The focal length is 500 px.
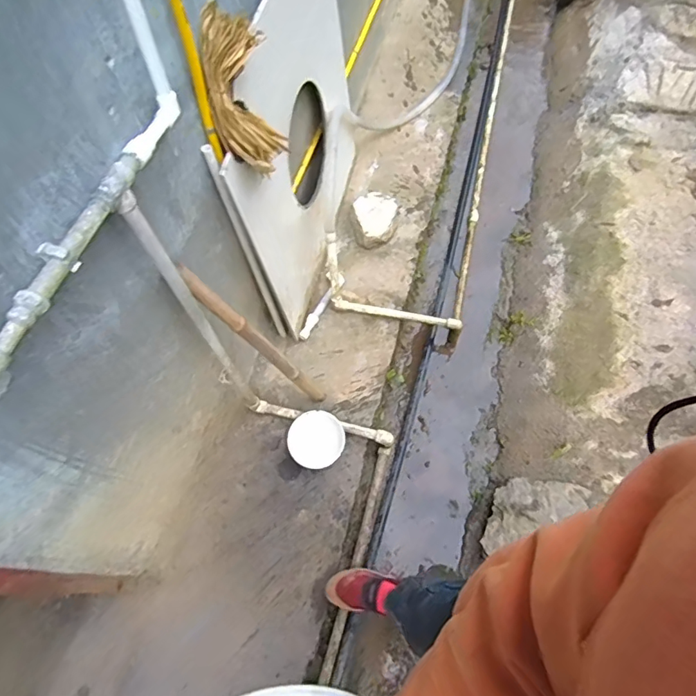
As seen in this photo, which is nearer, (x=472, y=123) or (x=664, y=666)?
(x=664, y=666)

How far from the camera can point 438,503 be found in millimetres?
1459

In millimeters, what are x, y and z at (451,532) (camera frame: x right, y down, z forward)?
(295, 524, 1427)

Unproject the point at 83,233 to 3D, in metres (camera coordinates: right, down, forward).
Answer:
(-0.344, -0.150, 0.656)

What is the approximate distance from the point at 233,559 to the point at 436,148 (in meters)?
1.70

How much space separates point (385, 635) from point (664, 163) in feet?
6.18

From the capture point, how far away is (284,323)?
59.74 inches

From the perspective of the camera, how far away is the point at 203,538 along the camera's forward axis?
4.450 ft

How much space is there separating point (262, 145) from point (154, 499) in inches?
31.22

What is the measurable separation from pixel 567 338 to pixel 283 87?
1201mm

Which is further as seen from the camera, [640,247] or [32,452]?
[640,247]

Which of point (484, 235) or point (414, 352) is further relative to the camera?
point (484, 235)

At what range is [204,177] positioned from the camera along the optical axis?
1.00 metres

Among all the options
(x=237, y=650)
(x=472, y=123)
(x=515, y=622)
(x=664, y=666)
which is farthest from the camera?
(x=472, y=123)

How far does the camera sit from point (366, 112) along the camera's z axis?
2.12 m

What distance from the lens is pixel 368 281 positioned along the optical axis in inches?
69.31

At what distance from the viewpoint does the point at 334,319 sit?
1.65 meters

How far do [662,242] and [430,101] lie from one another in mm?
1171

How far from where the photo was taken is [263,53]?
1.48 meters

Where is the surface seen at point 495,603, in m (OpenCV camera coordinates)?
(0.103, 0.179, 0.351)

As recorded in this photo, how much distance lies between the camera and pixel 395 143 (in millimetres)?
2056

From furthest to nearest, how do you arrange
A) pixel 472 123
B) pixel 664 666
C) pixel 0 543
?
pixel 472 123, pixel 0 543, pixel 664 666

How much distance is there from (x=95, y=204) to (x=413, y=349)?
1.18m
